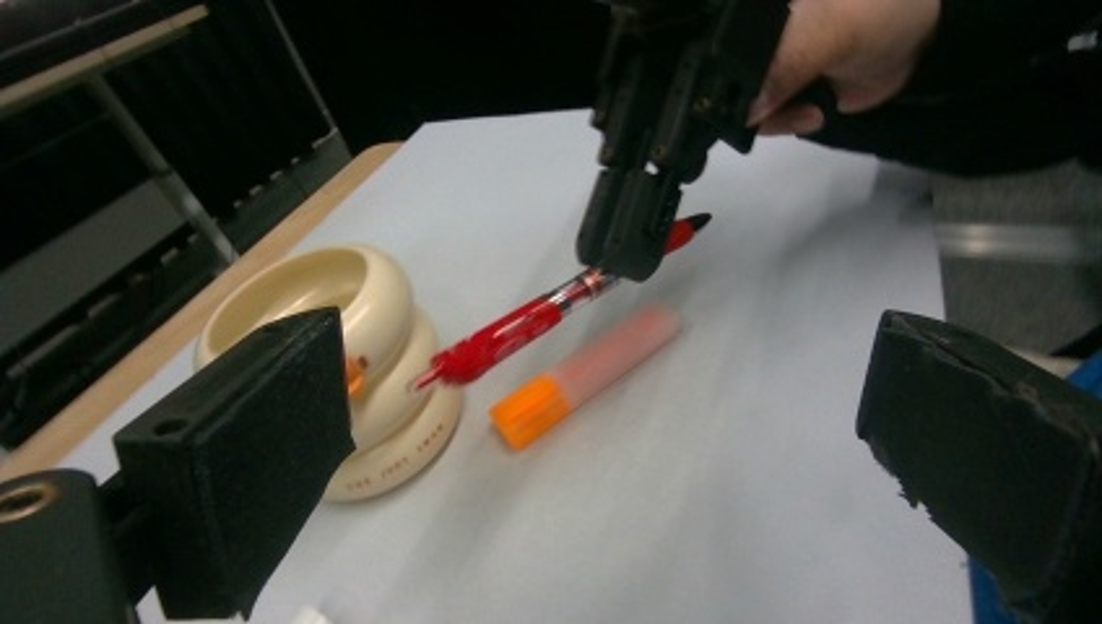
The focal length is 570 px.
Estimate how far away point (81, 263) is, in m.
1.470
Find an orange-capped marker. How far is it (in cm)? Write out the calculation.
Location: (583, 378)
Opposite edges: (500, 433), (672, 311)
Apparent span = √((672 − 500)² + (433 − 311)²) = 211 px
True span ≈ 11.5 cm
Distance = focal length × true span ÷ apparent span = 570 × 11.5 ÷ 211 = 31.1 cm
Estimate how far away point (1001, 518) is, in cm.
6.5
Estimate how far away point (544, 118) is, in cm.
59.5
